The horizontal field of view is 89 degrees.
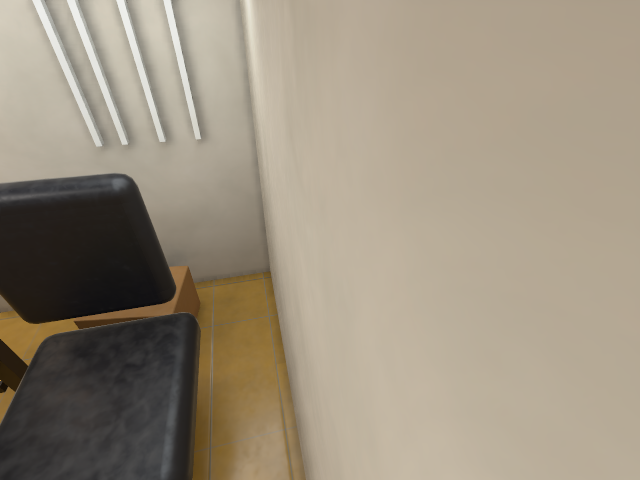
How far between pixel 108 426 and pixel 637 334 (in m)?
1.206

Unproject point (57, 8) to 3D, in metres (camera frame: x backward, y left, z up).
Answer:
(-1.095, 0.890, 0.784)

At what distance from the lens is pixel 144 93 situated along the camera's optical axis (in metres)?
1.306

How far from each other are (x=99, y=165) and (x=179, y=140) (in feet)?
1.208

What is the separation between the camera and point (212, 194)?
164.8 cm

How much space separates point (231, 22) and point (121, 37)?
1.317ft

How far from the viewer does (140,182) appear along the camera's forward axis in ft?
5.002

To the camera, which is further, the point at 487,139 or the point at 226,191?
the point at 226,191

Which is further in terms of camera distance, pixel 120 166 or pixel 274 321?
pixel 274 321

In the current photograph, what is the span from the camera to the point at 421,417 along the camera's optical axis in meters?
0.138

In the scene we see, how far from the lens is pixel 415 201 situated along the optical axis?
0.386 feet

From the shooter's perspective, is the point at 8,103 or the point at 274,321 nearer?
the point at 8,103

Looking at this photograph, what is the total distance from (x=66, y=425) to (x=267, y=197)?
0.901 m

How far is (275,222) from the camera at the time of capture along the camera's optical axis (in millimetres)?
914

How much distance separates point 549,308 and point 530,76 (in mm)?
48

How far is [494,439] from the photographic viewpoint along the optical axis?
0.301 feet

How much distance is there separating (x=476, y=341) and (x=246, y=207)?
171.8 cm

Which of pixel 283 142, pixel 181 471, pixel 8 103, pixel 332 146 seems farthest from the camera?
pixel 8 103

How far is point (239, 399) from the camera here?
1.440m

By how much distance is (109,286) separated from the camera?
40.15 inches

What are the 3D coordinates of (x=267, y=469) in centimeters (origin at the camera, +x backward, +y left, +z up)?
(-123.6, 20.1, -87.8)

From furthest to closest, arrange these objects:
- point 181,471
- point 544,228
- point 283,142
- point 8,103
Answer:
point 8,103
point 181,471
point 283,142
point 544,228

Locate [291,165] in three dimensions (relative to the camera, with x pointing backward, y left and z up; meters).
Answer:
(-0.428, 0.038, 0.099)
